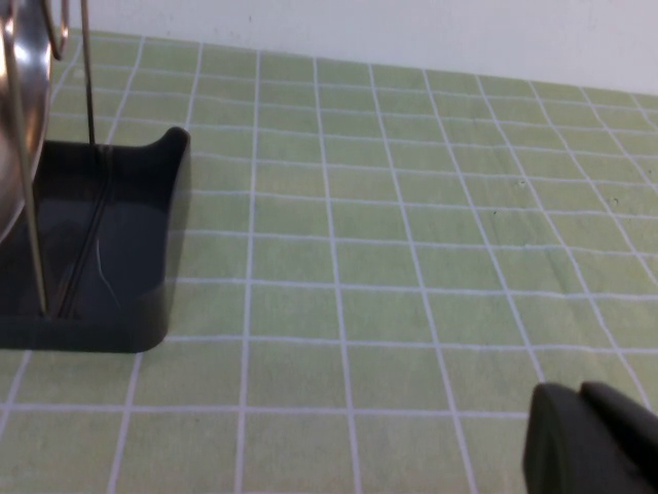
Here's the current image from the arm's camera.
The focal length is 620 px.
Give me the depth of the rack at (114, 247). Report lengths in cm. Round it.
roughly 36 centimeters
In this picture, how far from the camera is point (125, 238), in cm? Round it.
roughly 36 centimeters
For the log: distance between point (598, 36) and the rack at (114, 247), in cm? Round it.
roughly 49 centimeters
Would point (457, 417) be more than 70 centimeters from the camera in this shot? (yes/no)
no
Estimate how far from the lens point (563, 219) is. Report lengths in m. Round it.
roughly 0.45 meters
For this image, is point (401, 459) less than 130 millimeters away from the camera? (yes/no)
no
